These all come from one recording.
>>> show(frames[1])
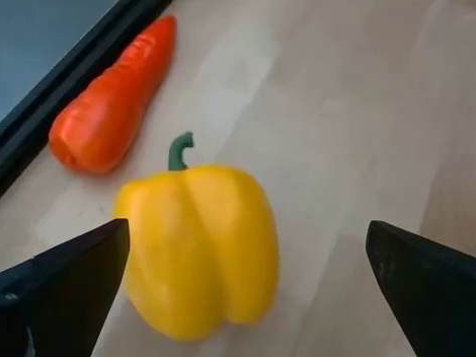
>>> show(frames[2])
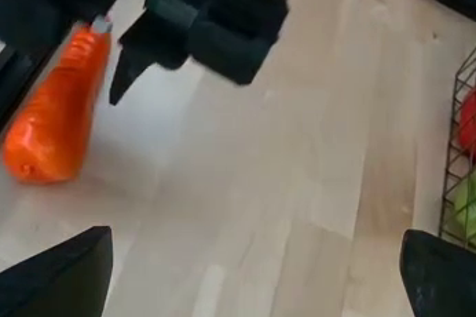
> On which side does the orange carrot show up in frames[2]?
left
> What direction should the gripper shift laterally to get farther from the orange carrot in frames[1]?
right
